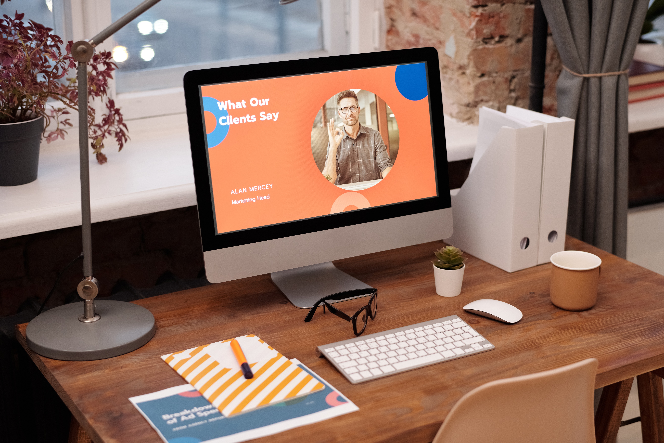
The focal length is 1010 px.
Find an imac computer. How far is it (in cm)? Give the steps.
Location: (317, 165)
Opposite edges: (198, 209), (441, 119)
Span in the image = √((441 - 198)² + (209 - 119)²) = 259 px
Actual span ≈ 49.8 cm
Distance = focal length · actual span / span in the image = 1010 · 49.8 / 259 = 194.2 cm
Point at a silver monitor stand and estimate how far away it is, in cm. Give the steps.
Location: (315, 283)
Opposite edges: (275, 284), (369, 285)
Span in the image = √((369 - 275)² + (285 - 284)²) = 94 px
Actual span ≈ 19.1 cm
Distance = focal length · actual span / span in the image = 1010 · 19.1 / 94 = 205.2 cm
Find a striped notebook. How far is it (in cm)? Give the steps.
Location: (232, 380)
Opposite edges: (164, 361), (323, 387)
Span in the image = √((323 - 164)² + (387 - 361)²) = 161 px
Actual span ≈ 27.3 cm
Distance = focal length · actual span / span in the image = 1010 · 27.3 / 161 = 171.3 cm
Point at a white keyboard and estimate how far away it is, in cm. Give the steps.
Location: (404, 349)
Opposite edges: (319, 355), (485, 338)
Span in the image = √((485 - 319)² + (355 - 338)²) = 167 px
Actual span ≈ 29.5 cm
Distance = focal length · actual span / span in the image = 1010 · 29.5 / 167 = 178.4 cm
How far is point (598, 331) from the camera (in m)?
1.840
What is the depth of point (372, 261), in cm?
217.6
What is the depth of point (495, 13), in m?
2.562
